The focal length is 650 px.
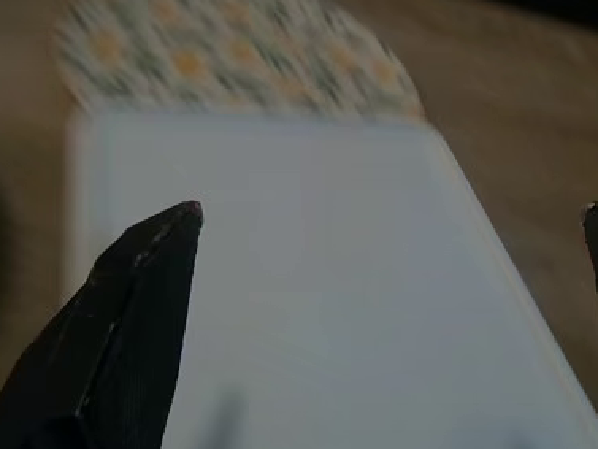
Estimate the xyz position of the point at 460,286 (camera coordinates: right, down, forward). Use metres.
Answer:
(0.070, 0.026, 0.272)

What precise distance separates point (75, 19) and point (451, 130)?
0.208 metres

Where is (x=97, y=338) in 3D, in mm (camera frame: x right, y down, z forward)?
(-22, 13, 75)

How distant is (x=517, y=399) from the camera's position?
0.238 metres

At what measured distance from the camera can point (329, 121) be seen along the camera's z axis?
32.2 cm

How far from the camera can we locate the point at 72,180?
0.256 meters

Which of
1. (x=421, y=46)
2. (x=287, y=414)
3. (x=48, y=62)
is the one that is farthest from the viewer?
(x=421, y=46)

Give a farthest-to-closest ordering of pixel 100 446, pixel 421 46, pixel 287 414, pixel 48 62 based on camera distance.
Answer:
1. pixel 421 46
2. pixel 48 62
3. pixel 287 414
4. pixel 100 446

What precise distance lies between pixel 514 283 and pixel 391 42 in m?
0.200

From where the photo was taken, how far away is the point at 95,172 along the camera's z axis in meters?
0.263

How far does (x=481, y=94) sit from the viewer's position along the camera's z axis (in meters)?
0.397

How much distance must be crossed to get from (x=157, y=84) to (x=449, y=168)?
0.152 metres

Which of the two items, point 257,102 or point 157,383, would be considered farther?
point 257,102

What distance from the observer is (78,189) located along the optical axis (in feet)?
0.833

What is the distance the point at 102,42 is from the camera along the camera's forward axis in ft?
1.037

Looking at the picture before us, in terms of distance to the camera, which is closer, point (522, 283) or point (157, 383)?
point (157, 383)

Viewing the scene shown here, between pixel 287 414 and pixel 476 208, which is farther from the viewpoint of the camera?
pixel 476 208

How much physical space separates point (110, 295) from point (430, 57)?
1.215 ft

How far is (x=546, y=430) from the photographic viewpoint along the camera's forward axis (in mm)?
232

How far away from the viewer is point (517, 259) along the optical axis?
0.293 m

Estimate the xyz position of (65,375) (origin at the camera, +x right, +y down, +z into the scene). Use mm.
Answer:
(-24, 16, 72)

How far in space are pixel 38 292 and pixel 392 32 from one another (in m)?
0.293

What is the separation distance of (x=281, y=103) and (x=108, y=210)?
11.0cm
